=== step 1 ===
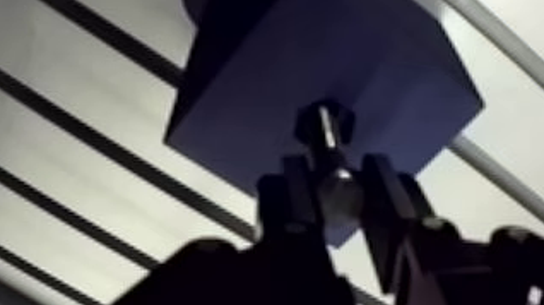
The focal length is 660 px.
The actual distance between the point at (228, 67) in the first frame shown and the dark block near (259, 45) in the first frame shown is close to 12 mm.
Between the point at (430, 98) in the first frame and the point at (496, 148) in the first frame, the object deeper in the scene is the point at (496, 148) in the first frame.
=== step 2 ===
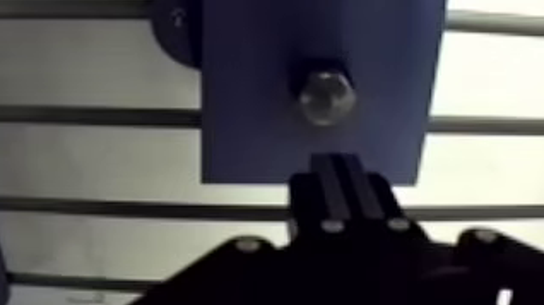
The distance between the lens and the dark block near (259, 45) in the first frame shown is 191 mm.
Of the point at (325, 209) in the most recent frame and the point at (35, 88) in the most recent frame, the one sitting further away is the point at (35, 88) in the most recent frame.
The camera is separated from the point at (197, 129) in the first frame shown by 206 mm.
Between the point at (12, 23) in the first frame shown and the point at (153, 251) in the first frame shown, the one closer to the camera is the point at (12, 23) in the first frame shown.
